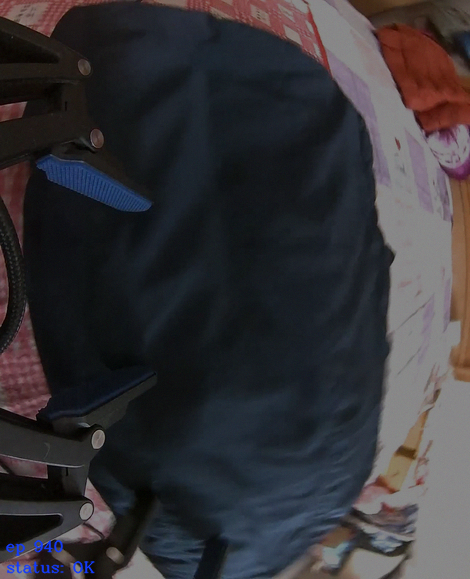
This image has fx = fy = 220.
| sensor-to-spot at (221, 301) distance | 12 cm |
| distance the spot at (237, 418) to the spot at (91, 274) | 12 cm |
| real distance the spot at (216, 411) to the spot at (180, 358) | 4 cm |
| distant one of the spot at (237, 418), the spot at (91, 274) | the spot at (237, 418) |
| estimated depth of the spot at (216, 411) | 12 cm |
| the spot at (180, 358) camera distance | 12 cm |
